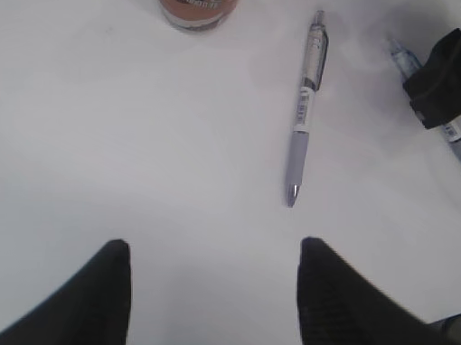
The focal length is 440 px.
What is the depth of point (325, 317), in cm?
9.7
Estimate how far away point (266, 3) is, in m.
0.318
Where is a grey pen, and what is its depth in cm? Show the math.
Pixel: (316, 47)
Opposite edges: (291, 207), (322, 11)
Size in pixels = sqrt((322 - 291)^2 + (207 - 11)^2) = 198 px
Physical size ≈ 14.4 cm
Distance = focal length * physical size / size in pixels = 440 * 14.4 / 198 = 32.0 cm
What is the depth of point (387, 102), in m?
0.331
